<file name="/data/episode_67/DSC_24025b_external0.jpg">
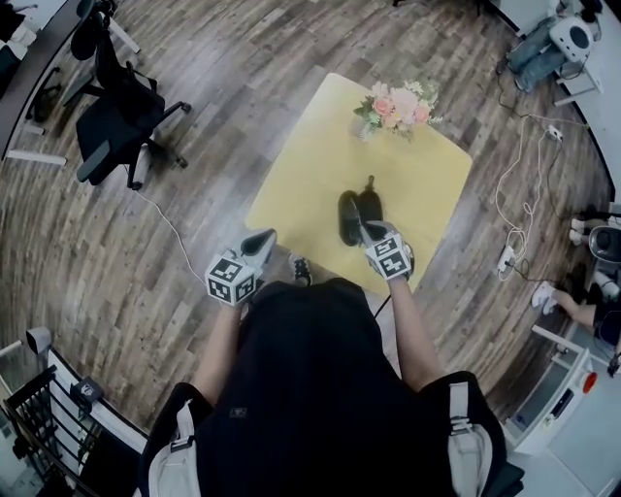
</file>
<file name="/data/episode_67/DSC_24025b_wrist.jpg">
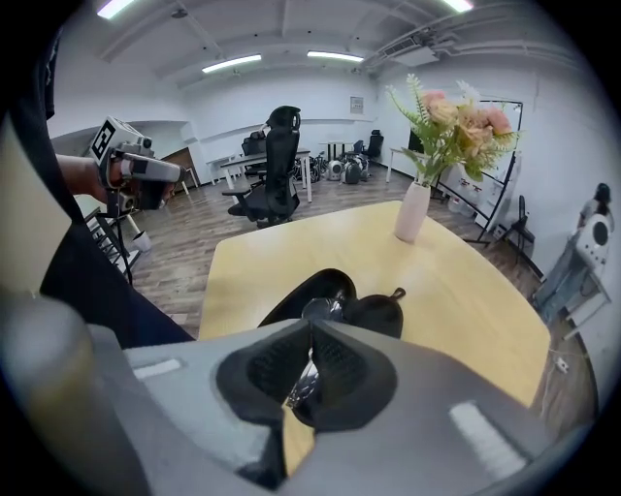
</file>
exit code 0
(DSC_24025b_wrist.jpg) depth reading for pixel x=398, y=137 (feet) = 10
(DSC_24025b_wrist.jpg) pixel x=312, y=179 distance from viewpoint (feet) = 10
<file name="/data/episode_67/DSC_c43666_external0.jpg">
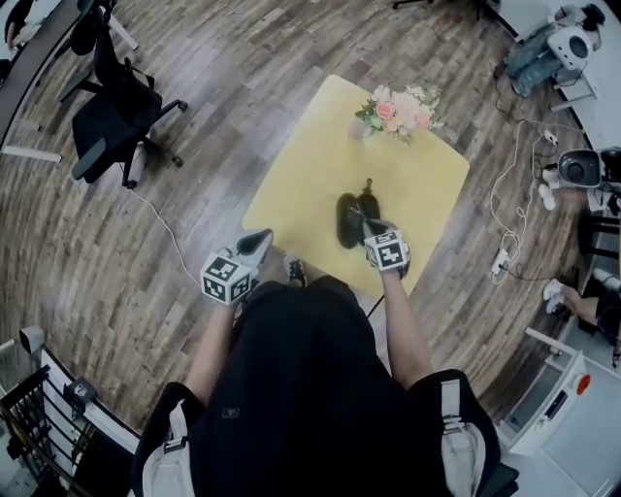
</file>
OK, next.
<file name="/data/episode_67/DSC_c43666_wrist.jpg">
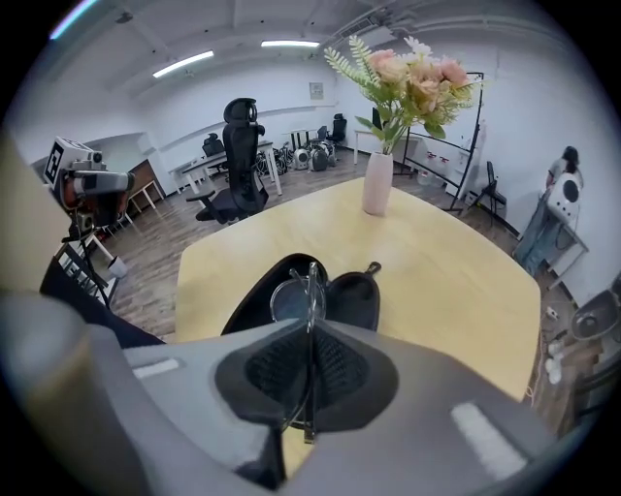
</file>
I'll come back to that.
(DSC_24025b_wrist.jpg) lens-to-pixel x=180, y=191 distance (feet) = 13
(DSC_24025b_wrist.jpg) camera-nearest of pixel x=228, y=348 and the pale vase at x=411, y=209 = pixel x=228, y=348
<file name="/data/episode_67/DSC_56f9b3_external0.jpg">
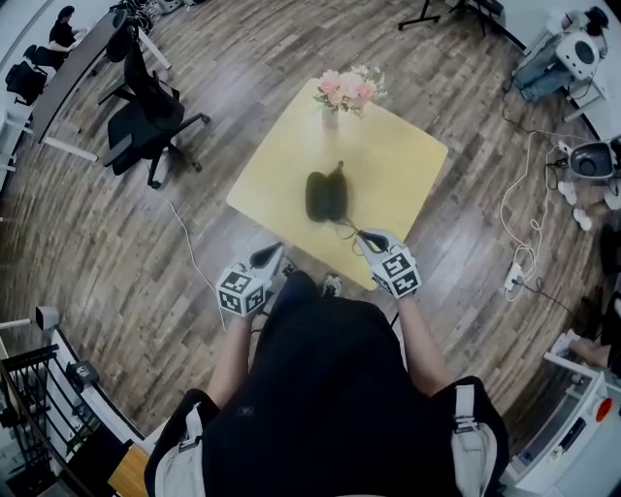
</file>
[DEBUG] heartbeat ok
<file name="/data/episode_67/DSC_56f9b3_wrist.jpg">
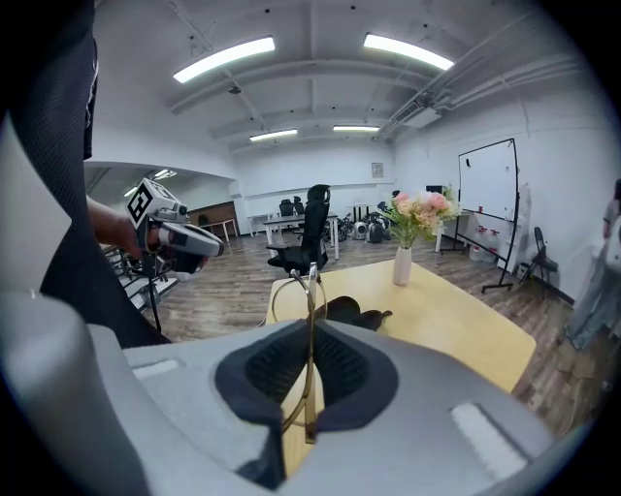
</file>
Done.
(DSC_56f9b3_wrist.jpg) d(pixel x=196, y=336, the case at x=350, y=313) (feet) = 5
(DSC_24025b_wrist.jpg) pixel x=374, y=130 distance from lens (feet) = 13
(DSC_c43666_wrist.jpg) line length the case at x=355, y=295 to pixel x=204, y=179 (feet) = 17
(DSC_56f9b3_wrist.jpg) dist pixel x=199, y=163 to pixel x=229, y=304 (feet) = 12
